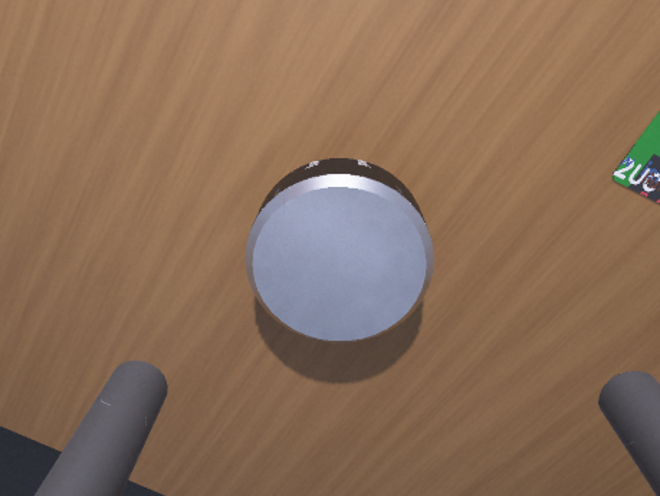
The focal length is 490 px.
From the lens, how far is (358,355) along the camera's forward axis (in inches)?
10.95

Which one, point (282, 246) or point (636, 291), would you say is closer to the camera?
point (282, 246)

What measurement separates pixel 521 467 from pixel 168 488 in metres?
0.235

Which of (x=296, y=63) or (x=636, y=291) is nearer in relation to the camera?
(x=296, y=63)

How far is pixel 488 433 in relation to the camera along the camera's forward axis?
0.986 feet

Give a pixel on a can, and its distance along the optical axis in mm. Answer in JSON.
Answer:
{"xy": [340, 252], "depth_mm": 212}

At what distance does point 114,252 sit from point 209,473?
16.7cm

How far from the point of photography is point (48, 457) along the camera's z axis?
61.30 inches

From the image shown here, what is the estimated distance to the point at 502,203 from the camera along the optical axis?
23.7 cm

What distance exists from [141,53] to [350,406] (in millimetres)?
220

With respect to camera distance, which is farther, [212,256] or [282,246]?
[212,256]

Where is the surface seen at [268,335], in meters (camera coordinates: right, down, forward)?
(-0.035, 0.050, 0.274)

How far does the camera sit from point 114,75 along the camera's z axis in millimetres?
217

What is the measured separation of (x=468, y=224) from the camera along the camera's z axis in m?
0.243

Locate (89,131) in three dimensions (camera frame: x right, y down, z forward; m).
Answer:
(-0.113, -0.054, 0.228)

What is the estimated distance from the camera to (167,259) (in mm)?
255

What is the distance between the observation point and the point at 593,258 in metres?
0.248

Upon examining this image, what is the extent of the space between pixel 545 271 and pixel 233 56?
185 millimetres
